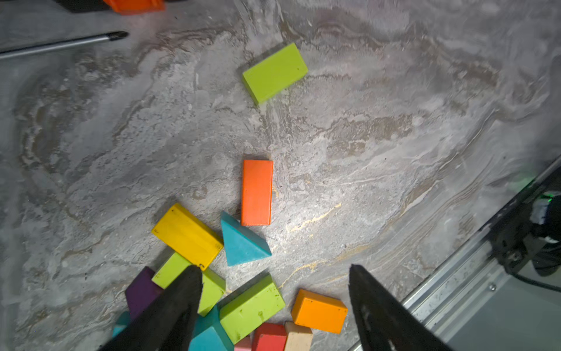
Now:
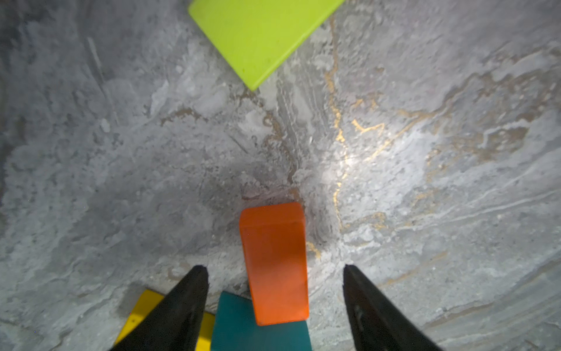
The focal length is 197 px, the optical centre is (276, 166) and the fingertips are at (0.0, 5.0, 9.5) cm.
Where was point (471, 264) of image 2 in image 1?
[354, 213]
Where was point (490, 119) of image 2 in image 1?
[349, 137]
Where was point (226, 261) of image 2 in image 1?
[227, 190]
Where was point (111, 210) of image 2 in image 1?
[176, 148]
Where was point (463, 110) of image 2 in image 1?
[339, 131]
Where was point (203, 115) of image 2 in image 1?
[234, 111]
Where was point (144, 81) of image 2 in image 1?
[213, 93]
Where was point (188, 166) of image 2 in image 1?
[221, 132]
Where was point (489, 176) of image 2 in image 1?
[354, 163]
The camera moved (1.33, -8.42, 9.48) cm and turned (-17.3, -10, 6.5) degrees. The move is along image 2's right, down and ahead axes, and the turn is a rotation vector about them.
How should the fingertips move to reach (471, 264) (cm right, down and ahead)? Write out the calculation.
Same point in image 1: (354, 213)
Lens distortion: small
Corrected for the turn = (354, 213) rotated by (17.3, 10, -6.5) degrees = (397, 142)
Parallax in y = 142 - 264 = -122 px
Pixels from centre = 142 - 166 = -24 px
Depth = (focal length · move down - pixels from centre · move ahead) / parallax = (197 · (-8.42) - (-24) · 9.48) / (-122) = (-1658.74 - (-227.52)) / (-122) = -1431.22 / (-122) = 11.7 cm
Right of the camera ≈ 11.7 cm
Down from the camera ≈ 5.5 cm
Offset = (right, down, depth) - fingertips = (11.7, 5.5, 11.7) - (0.0, 5.0, 9.5) = (11.7, 0.5, 2.2) cm
If I closed now, would that point be between the fingertips? no
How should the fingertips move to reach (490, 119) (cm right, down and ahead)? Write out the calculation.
Same point in image 1: (349, 137)
Lens distortion: small
Corrected for the turn = (349, 137) rotated by (17.3, 10, -6.5) degrees = (394, 53)
Parallax in x = 394 - 490 = -96 px
Pixels from centre = 394 - 276 = 118 px
Depth = (focal length · move right - pixels from centre · move ahead) / parallax = (197 · 1.33 - 118 · 9.48) / (-96) = (262.01 - 1118.64) / (-96) = -856.63 / (-96) = 8.9 cm
Right of the camera ≈ 9.8 cm
Down from the camera ≈ -2.0 cm
Offset = (right, down, depth) - fingertips = (9.8, -2.0, 8.9) - (0.0, 5.0, 9.5) = (9.8, -7.0, -0.6) cm
If I closed now, would that point be between the fingertips? no
